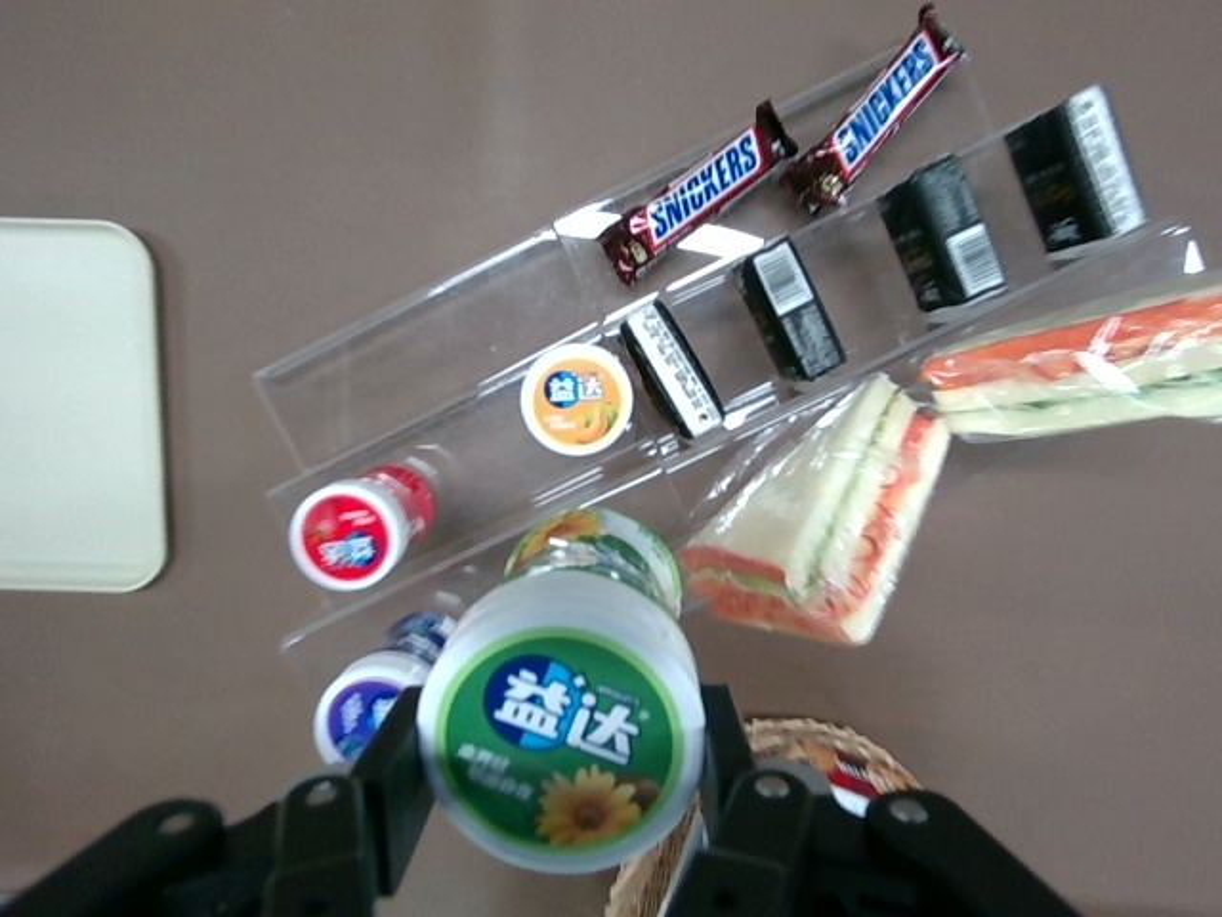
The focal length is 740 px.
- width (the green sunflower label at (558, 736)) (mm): 44
